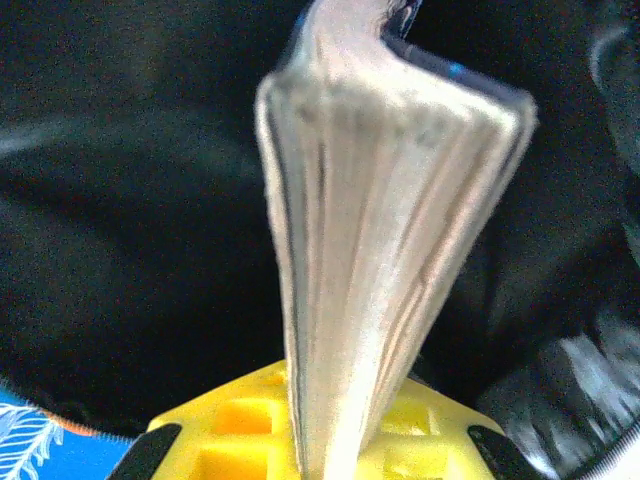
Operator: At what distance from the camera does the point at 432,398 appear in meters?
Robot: 0.073 m
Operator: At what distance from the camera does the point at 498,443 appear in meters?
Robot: 0.059 m
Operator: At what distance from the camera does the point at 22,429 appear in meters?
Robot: 0.628 m
